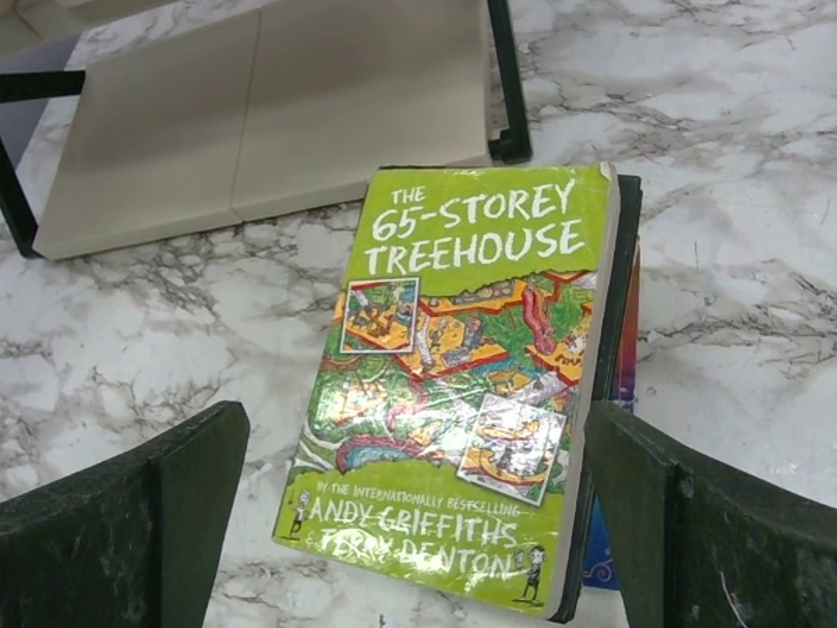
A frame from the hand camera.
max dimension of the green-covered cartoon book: 19.5cm
